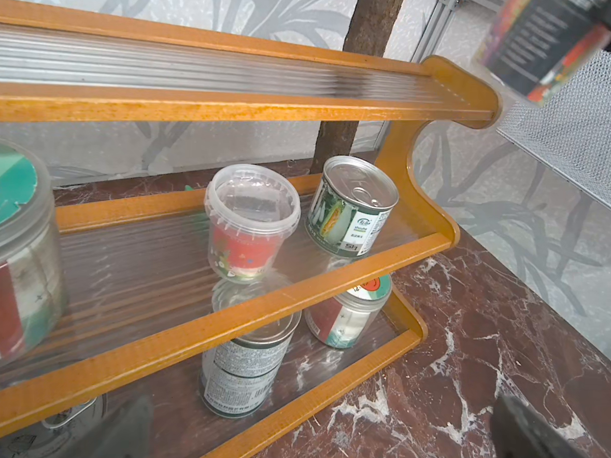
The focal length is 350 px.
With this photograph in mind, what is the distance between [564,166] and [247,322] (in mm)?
616

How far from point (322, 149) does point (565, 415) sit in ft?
1.637

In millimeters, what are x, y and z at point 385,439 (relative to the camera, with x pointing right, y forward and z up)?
(89, 388, -217)

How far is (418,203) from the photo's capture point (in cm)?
43.3

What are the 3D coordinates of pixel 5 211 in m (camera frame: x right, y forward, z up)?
(-0.132, 0.158, 0.007)

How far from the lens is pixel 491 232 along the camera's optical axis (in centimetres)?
78.9

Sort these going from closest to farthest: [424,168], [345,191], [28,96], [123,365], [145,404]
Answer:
[145,404]
[28,96]
[123,365]
[345,191]
[424,168]

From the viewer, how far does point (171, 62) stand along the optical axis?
0.203 m

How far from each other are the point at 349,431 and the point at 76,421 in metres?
0.261

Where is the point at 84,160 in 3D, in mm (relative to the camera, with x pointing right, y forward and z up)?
(-334, 537, 97)

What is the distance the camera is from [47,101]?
5.24 inches

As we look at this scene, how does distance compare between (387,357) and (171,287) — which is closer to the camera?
(171,287)

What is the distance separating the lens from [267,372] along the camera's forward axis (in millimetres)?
306

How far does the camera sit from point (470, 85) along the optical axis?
35.9cm

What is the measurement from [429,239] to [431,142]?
0.541 metres

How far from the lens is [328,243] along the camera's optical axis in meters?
0.330

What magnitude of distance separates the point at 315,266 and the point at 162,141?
0.405 m

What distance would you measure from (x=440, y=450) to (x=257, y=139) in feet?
1.859

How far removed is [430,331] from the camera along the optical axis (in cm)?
52.0

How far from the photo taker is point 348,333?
41.3 centimetres

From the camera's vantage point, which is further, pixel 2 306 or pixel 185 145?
pixel 185 145

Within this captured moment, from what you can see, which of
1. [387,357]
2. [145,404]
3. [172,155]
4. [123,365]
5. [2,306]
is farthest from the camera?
[172,155]

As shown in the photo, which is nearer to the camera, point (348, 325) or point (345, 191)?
point (345, 191)
